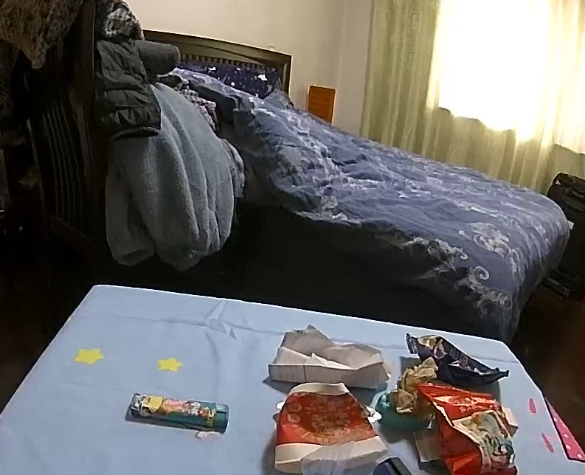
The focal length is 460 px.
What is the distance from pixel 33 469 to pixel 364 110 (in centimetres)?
384.9

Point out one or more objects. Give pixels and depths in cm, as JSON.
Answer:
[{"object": "dark blue wrapper", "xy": [451, 359], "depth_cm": 47.3}, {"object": "small colourful pack", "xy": [180, 409], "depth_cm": 33.0}, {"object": "red snack bag", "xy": [473, 431], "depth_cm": 32.8}]

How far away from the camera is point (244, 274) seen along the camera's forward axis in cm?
112.0

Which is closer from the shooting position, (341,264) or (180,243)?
(180,243)

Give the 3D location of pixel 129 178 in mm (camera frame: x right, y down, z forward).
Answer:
(-290, -116, 787)

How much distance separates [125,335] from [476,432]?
0.353 meters

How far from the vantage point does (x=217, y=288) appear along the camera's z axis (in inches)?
43.15

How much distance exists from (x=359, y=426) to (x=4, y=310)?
4.969 feet

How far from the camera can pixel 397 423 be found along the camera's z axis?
1.239 feet

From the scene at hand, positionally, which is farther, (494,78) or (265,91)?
(494,78)

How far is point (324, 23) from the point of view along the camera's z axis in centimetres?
349.6

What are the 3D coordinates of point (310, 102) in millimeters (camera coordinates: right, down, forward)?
(185, -1088, 3543)

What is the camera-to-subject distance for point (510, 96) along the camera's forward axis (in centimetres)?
300.6

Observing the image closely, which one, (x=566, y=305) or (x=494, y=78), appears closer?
(x=566, y=305)

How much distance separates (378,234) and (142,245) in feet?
1.501

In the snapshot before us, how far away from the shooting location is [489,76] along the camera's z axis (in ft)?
10.092

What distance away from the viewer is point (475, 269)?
0.800m

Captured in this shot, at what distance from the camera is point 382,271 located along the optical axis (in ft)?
2.922
